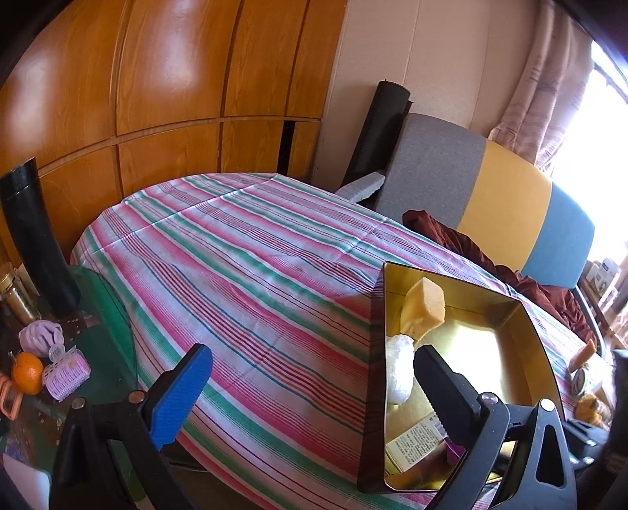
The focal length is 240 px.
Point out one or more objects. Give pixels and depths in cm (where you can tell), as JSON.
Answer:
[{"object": "dark red cloth", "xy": [528, 289]}, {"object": "pink hair roller", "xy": [66, 375]}, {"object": "lilac cloth ball", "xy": [41, 337]}, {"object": "striped cloth", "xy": [243, 267], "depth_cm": 33.2}, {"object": "green glass side table", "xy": [114, 337]}, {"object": "tall black tube", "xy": [37, 243]}]

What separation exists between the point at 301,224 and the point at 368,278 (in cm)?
17.8

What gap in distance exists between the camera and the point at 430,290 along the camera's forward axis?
0.880 ft

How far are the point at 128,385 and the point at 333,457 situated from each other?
20.4cm

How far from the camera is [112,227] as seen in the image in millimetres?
355

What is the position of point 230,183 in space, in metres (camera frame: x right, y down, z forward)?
(-0.213, -0.240, 0.577)

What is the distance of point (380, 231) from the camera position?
488mm

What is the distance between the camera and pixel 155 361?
196 mm

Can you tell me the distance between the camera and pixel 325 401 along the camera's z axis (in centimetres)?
20.3

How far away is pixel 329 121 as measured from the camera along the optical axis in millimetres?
1190

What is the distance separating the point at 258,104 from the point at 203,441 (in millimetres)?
998

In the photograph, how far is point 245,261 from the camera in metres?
0.34

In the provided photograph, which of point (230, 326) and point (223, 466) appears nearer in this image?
point (223, 466)

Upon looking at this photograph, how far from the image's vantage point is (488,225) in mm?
794

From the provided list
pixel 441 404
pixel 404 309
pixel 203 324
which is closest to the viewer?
pixel 441 404

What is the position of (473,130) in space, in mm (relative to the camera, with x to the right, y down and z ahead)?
(803, -716, 834)

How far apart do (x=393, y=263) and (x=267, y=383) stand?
0.22m

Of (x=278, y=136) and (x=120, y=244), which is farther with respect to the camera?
(x=278, y=136)
